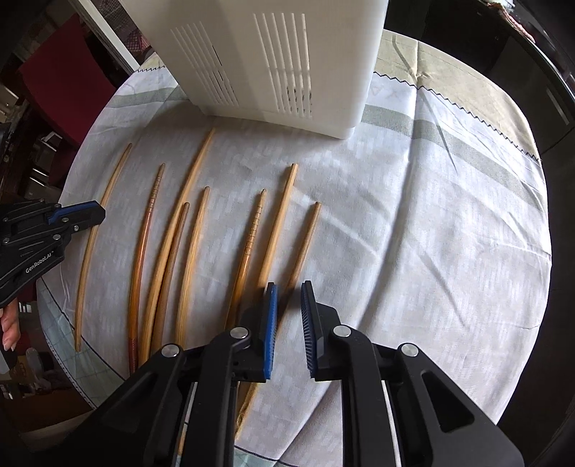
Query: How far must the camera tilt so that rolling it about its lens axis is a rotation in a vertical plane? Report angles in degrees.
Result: About 77°.
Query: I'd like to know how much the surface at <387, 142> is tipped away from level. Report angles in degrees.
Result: About 0°.
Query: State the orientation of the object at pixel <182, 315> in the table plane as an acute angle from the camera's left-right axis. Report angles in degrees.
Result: About 79°.
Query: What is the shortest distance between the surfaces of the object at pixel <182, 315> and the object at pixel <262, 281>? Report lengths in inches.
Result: About 1.7 inches.
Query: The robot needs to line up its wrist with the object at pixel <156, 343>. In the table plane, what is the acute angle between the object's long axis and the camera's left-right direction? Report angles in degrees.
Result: About 74°.
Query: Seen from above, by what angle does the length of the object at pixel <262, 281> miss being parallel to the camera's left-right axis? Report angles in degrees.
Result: About 75°.
